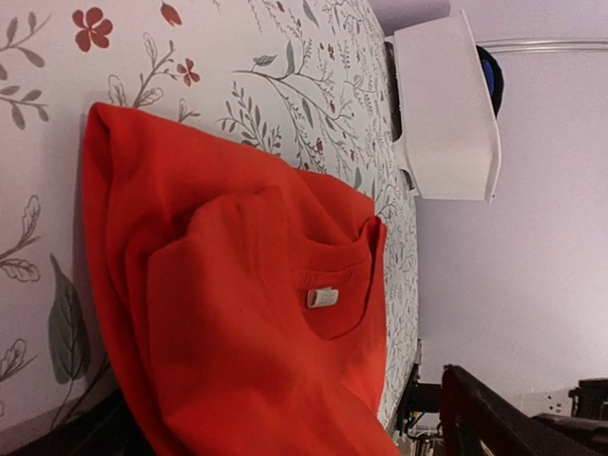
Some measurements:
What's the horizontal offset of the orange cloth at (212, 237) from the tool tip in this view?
24 mm left, roughly.
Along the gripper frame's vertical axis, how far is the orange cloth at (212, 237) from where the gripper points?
Go 47 mm up.
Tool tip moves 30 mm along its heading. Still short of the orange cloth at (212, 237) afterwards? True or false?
False
